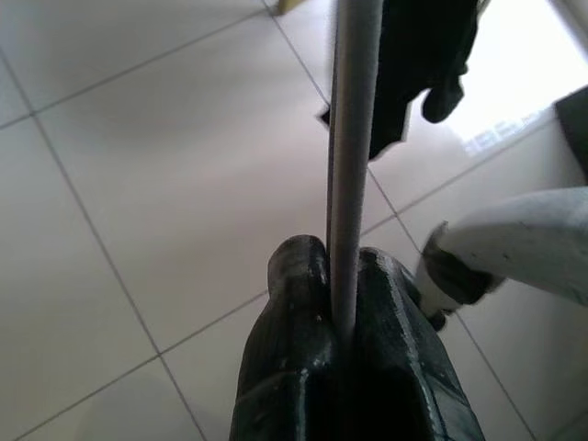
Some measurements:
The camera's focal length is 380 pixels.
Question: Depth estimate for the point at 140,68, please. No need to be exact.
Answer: 85 cm

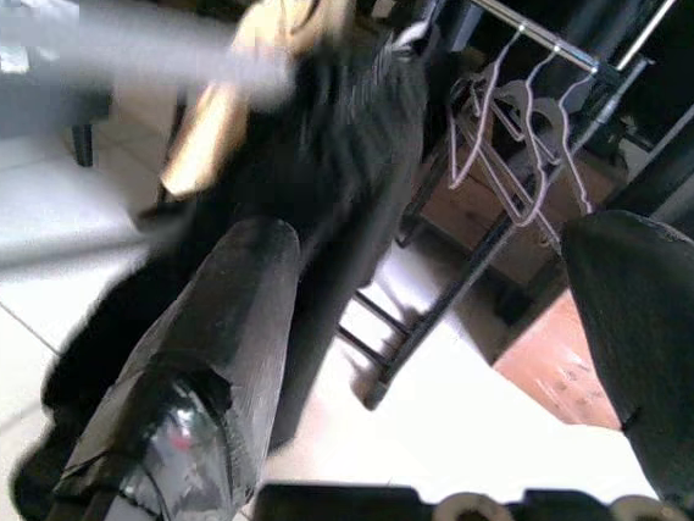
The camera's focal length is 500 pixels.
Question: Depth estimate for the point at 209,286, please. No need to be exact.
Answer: 7 cm

